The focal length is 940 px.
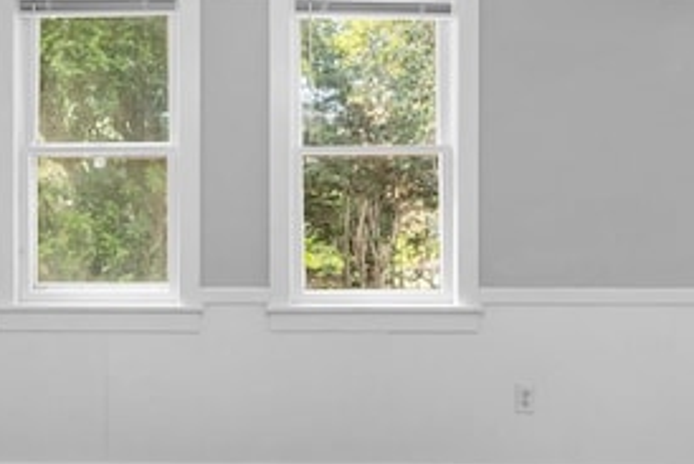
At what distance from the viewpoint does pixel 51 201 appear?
416cm

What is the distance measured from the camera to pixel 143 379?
4.11 meters

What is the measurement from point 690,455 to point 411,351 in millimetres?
1322

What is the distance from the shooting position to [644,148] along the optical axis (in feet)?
14.3

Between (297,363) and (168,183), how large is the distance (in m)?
1.00

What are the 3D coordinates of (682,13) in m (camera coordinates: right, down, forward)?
(1.46, -0.96, 4.36)

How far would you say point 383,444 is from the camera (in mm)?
4223

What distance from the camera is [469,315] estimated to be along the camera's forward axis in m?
4.26

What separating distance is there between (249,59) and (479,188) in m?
1.18

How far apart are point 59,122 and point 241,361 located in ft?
4.47

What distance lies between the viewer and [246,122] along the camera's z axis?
4.16 meters

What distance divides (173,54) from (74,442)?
70.7 inches

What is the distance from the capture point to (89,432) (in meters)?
4.08

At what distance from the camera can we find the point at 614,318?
4.36 meters

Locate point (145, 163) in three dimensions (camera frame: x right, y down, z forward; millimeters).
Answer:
(-919, -311, 4189)

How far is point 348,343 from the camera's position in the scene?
4.21 m

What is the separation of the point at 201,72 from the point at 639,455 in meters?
2.59

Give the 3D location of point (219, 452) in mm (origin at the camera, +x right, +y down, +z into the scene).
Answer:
(-576, 987, 4141)
